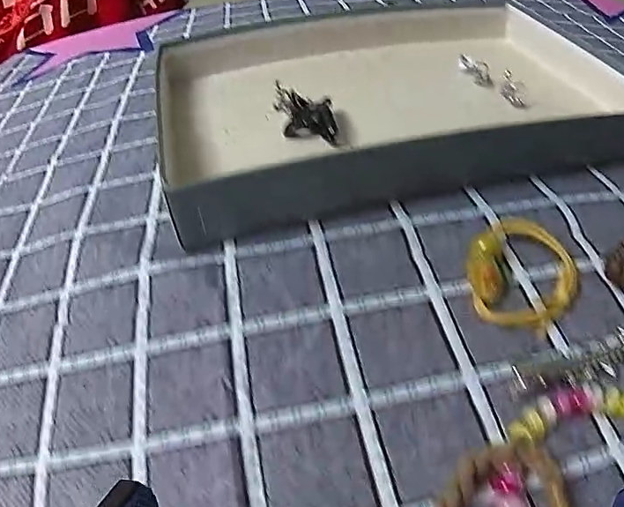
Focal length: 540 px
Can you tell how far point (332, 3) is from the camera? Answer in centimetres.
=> About 53.4 cm.
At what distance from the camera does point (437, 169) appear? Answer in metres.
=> About 0.248 m.
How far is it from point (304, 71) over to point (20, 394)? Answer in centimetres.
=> About 28.5 cm.
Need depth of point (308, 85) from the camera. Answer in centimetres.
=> About 36.0 cm.
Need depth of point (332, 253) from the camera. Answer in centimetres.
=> About 23.3 cm.
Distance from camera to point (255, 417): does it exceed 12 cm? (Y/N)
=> Y.
